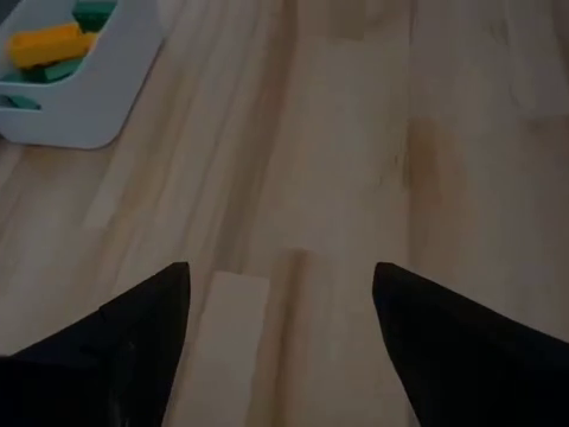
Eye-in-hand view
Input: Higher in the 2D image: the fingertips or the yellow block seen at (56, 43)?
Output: The yellow block seen at (56, 43)
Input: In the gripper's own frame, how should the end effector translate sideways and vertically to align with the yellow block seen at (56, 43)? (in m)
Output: 0.200 metres left, 0.087 metres up
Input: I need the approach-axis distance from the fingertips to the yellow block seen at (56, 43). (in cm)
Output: About 30.3 centimetres
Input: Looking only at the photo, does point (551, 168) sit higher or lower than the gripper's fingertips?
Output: Higher
